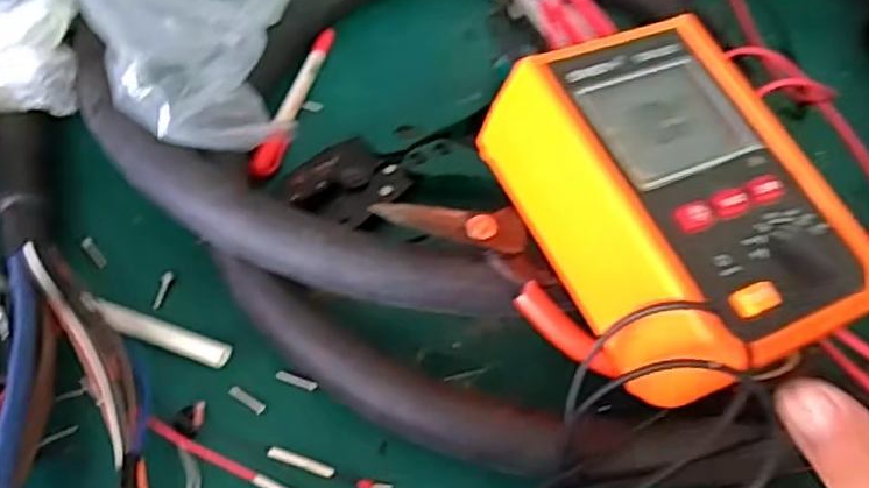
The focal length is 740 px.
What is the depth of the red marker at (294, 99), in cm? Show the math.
Opposite edges: (332, 28), (257, 179)
True size parallel to the image plane: about 11.0 cm
Size in pixels = sqrt((332 - 257)^2 + (179 - 28)^2) = 169 px
Depth = focal length * true size / size in pixels = 740 * 11.0 / 169 = 48.2 cm
